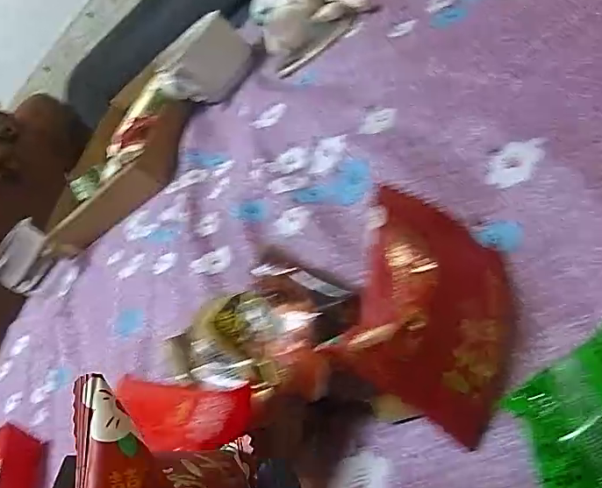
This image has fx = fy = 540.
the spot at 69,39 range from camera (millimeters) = 1681
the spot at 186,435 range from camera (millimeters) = 160
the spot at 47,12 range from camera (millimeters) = 1612
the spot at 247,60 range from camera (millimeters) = 493
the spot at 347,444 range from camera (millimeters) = 167
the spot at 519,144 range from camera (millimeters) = 199
